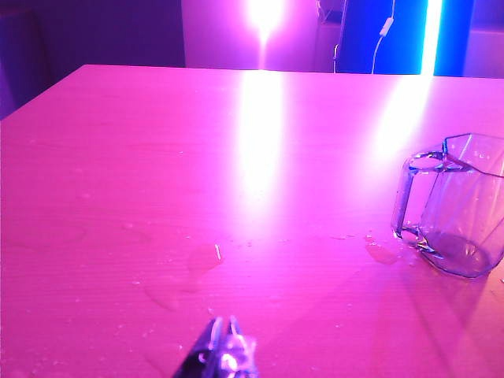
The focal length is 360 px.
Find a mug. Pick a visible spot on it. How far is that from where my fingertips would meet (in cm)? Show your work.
Where the fingertips would meet: pixel (223, 333), depth ≈ 9.5 cm
Mug: pixel (459, 230), depth ≈ 28.4 cm
Forward = object depth − fingertip depth = 28.4 − 9.5 = 18.9 cm
Right of the fingertips ≈ 16.8 cm
Down from the fingertips ≈ -0.6 cm
Distance = √(forward² + right² + down²) = √(18.9² + 16.8² + (-0.6)²) = 25.3 cm
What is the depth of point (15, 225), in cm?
34.4
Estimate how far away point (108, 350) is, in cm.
23.9
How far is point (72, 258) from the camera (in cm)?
31.0
